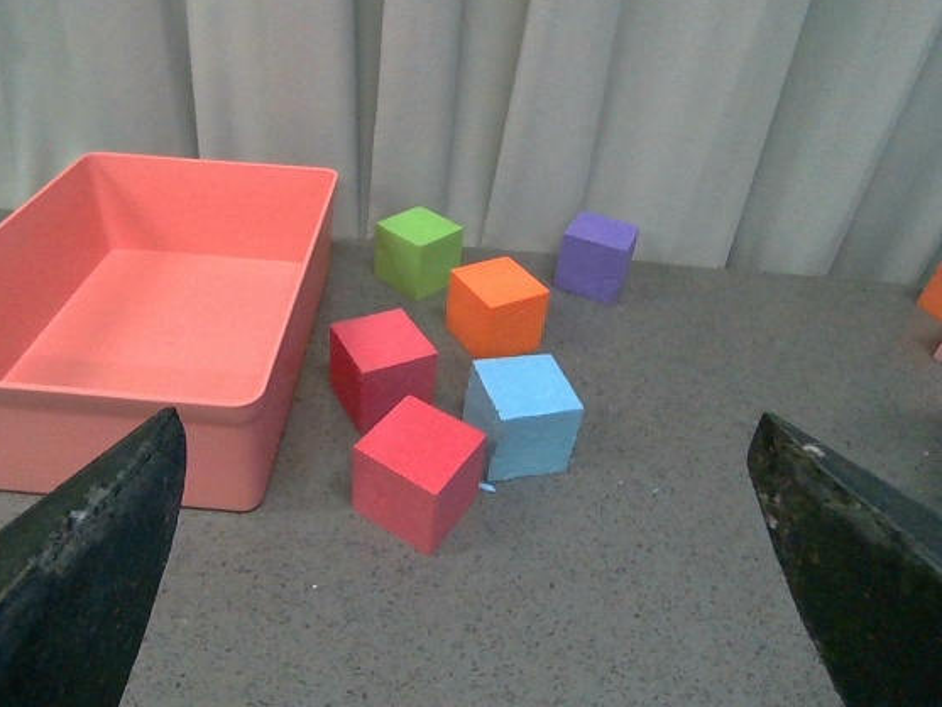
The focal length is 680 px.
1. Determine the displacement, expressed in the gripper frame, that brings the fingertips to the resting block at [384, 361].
Left by 1.8 centimetres, down by 19.5 centimetres, forward by 31.2 centimetres.
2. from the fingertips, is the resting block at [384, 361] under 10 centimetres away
Nope.
